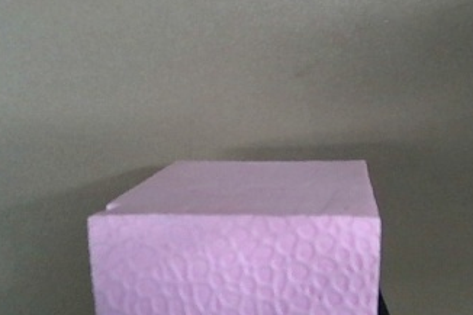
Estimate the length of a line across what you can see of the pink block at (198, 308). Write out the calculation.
True span ~ 5.9 cm
Edges: (96, 308), (376, 308)
Span in the image = 376 - 96 = 280 px
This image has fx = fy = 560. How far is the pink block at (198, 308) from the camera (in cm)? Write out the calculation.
Depth = focal length * true span / span in the image = 560 * 5.9 / 280 = 11.8 cm
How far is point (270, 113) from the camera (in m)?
0.206
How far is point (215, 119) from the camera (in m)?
0.202
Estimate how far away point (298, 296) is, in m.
0.114
